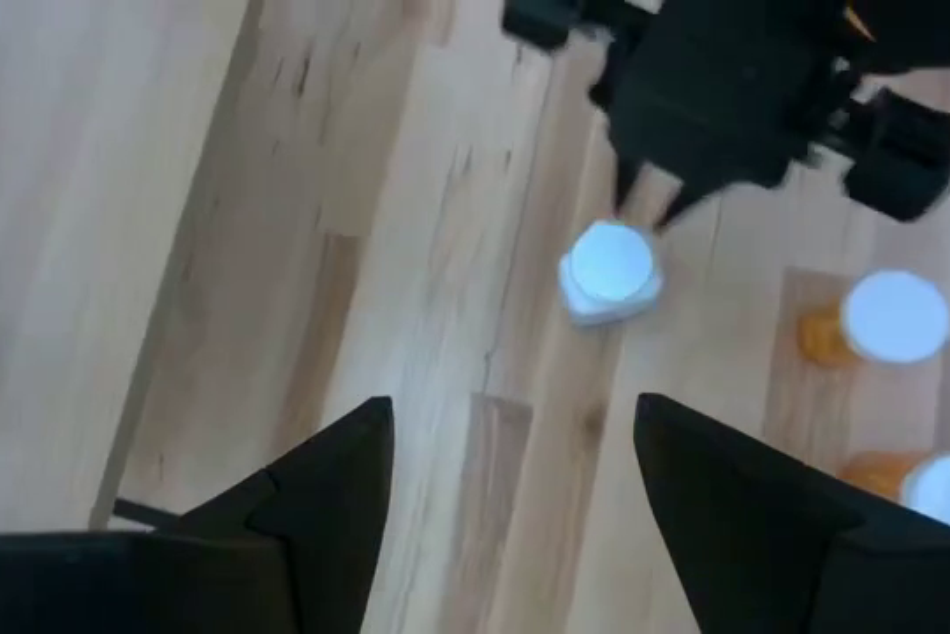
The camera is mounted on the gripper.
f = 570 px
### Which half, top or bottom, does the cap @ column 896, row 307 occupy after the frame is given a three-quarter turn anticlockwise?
bottom

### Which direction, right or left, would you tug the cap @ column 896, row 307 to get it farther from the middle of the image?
right

